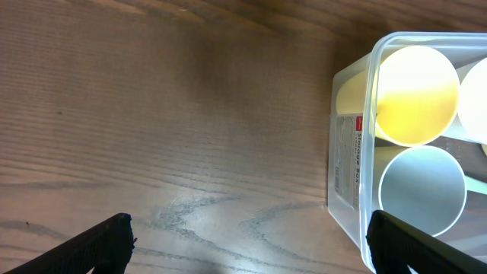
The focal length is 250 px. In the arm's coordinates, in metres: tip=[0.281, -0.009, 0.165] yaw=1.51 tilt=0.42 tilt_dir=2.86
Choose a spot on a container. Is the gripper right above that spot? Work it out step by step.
Container: pixel (462, 46)
Going straight down, the gripper lands at: (228, 160)
Error right in the image ≈ 0.177 m
Error up in the image ≈ 0.103 m
Image right, in the arm's axes = (cos(yaw), sin(yaw)) = (cos(1.51), sin(1.51)) = (0.061, 0.998)
Image up, in the arm's axes = (-sin(yaw), cos(yaw)) = (-0.998, 0.061)
Move = error right * image right + error up * image up = 0.177 * (0.061, 0.998) + 0.103 * (-0.998, 0.061) = (-0.092, 0.183) m
Goal = tip + move = (0.281, -0.009) + (-0.092, 0.183) = (0.189, 0.174) m
Distance to move = sqrt((-0.092)^2 + 0.183^2) = 0.205 m
Lined up (within 0.02 m)? 0.205 >= 0.02, so no
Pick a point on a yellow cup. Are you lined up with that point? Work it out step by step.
Yellow cup: pixel (418, 86)
Going straight down, the gripper lands at: (228, 160)
Error right in the image ≈ 0.165 m
Error up in the image ≈ 0.076 m
Image right, in the arm's axes = (cos(yaw), sin(yaw)) = (cos(1.51), sin(1.51)) = (0.061, 0.998)
Image up, in the arm's axes = (-sin(yaw), cos(yaw)) = (-0.998, 0.061)
Move = error right * image right + error up * image up = 0.165 * (0.061, 0.998) + 0.076 * (-0.998, 0.061) = (-0.066, 0.169) m
Goal = tip + move = (0.281, -0.009) + (-0.066, 0.169) = (0.215, 0.160) m
Distance to move = sqrt((-0.066)^2 + 0.169^2) = 0.181 m
Lined up (within 0.02 m)? 0.181 >= 0.02, so no
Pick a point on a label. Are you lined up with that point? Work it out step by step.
Label: pixel (347, 133)
Going straight down, the gripper lands at: (228, 160)
Error right in the image ≈ 0.106 m
Error up in the image ≈ 0.034 m
Image right, in the arm's axes = (cos(yaw), sin(yaw)) = (cos(1.51), sin(1.51)) = (0.061, 0.998)
Image up, in the arm's axes = (-sin(yaw), cos(yaw)) = (-0.998, 0.061)
Move = error right * image right + error up * image up = 0.106 * (0.061, 0.998) + 0.034 * (-0.998, 0.061) = (-0.027, 0.108) m
Goal = tip + move = (0.281, -0.009) + (-0.027, 0.108) = (0.254, 0.099) m
Distance to move = sqrt((-0.027)^2 + 0.108^2) = 0.111 m
Lined up (within 0.02 m)? 0.111 >= 0.02, so no
